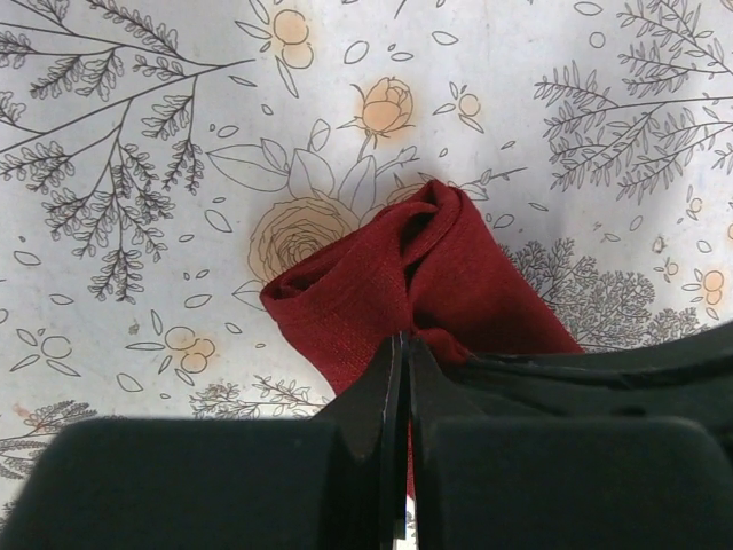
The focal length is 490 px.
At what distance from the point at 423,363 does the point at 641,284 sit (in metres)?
0.135

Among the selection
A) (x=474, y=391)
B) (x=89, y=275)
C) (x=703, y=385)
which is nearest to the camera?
(x=703, y=385)

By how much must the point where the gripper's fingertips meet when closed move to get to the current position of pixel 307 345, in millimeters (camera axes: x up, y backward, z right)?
(-2, -11, -31)

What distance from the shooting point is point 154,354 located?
0.564 feet

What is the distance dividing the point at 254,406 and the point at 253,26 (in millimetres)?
126

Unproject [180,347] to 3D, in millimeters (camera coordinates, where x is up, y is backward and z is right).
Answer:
(-25, -173, -62)

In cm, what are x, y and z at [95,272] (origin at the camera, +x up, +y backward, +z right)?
(0.1, -16.3, -8.5)

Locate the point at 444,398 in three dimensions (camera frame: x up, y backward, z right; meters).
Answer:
(-0.024, -0.093, 0.015)

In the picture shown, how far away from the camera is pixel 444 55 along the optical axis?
0.166m

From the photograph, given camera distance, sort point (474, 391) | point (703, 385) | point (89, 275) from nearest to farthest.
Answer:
point (703, 385) < point (474, 391) < point (89, 275)

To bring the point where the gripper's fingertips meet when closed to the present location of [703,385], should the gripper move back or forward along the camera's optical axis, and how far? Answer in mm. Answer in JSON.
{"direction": "back", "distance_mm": 39}

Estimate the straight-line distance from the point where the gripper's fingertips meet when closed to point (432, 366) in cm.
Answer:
3.5

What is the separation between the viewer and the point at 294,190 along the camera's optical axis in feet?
0.550

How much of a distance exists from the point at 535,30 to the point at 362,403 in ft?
0.485

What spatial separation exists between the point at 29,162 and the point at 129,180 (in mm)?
27

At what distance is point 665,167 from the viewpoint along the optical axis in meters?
0.189

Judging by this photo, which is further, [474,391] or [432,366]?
[474,391]

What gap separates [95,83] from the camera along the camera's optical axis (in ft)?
0.497

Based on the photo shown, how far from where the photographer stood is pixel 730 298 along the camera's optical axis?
0.210 m

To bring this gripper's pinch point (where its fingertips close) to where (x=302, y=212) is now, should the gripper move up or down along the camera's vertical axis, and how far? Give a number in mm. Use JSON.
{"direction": "up", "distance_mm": 41}

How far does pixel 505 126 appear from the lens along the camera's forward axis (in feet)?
0.572

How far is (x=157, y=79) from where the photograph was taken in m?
0.154

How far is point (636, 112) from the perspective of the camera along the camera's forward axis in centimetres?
18.2

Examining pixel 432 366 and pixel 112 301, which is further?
pixel 112 301

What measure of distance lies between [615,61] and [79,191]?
0.619 feet

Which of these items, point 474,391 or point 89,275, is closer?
point 474,391

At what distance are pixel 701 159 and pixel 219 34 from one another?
0.620 feet
